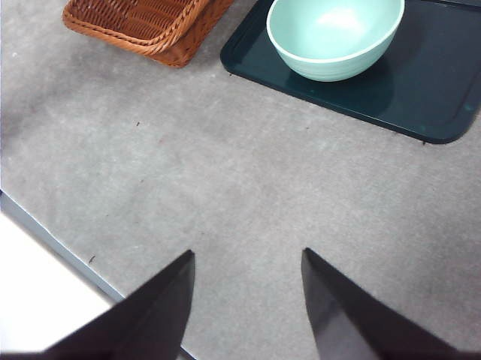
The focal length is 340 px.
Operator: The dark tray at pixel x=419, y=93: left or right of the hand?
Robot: Right, that's it.
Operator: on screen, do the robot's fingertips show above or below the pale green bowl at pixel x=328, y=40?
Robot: In the image, the robot's fingertips are below the pale green bowl at pixel x=328, y=40.
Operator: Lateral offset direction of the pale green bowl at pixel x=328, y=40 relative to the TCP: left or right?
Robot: My answer: right.
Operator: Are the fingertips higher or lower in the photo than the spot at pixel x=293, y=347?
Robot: The fingertips are higher in the photo.
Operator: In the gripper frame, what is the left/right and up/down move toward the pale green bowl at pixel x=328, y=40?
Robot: Go 8.6cm right and 7.9cm up.
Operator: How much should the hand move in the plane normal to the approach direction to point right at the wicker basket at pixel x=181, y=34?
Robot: I'd say 6.8cm left and 8.5cm up.
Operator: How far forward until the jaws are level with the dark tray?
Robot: 21.5cm or so.
